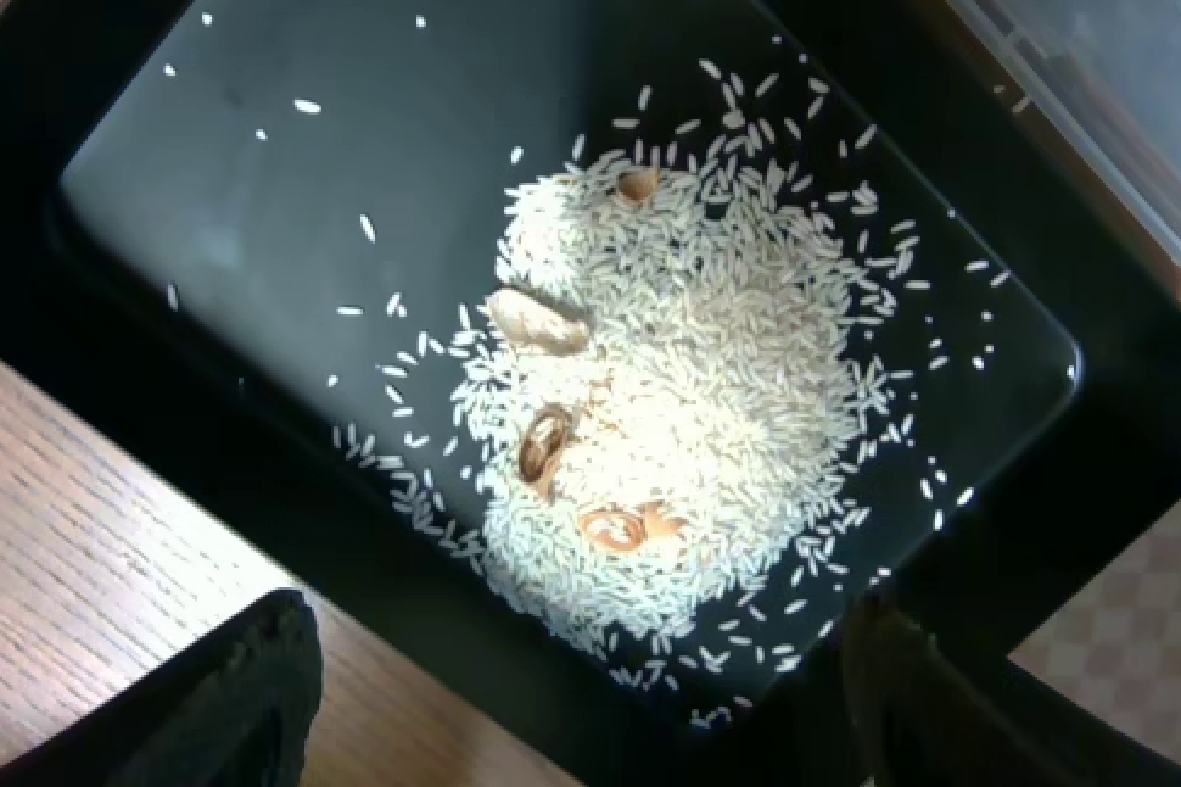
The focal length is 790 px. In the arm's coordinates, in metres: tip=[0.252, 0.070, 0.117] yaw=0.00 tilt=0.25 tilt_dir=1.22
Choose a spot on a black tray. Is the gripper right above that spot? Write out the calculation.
Black tray: at (3, 264)
Spot straight below the gripper: (534, 375)
Error right in the image ≈ -0.130 m
Error up in the image ≈ 0.031 m
Image right, in the arm's axes = (cos(yaw), sin(yaw)) = (cos(0.00), sin(0.00)) = (1.000, 0.000)
Image up, in the arm's axes = (-sin(yaw), cos(yaw)) = (0.000, 1.000)
Move = error right * image right + error up * image up = -0.130 * (1.000, 0.000) + 0.031 * (0.000, 1.000) = (-0.130, 0.031) m
New position = tip + move = (0.252, 0.070) + (-0.130, 0.031) = (0.122, 0.101) m
Length of the move = sqrt((-0.130)^2 + 0.031^2) = 0.134 m
Lined up (within 0.02 m)? 0.134 >= 0.02, so no
